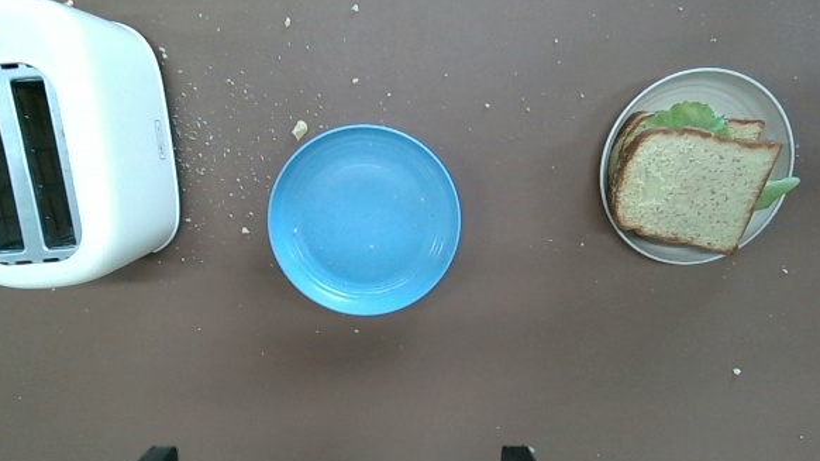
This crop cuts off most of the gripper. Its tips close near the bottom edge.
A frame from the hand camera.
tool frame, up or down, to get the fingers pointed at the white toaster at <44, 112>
For pointing at the white toaster at <44, 112>, the required vertical shift in the gripper's own frame is up.
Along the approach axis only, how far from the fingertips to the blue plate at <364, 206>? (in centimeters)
Ignoring sideways offset, the blue plate at <364, 206> is ahead of the fingertips along the approach axis by 41.9 centimeters.
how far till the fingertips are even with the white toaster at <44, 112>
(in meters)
Projected onto the approach axis, the distance from the fingertips to the white toaster at <44, 112> comes to 0.278 meters.
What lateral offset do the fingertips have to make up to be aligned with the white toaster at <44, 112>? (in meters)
The lateral offset of the white toaster at <44, 112> from the gripper fingertips is 0.253 meters to the left.
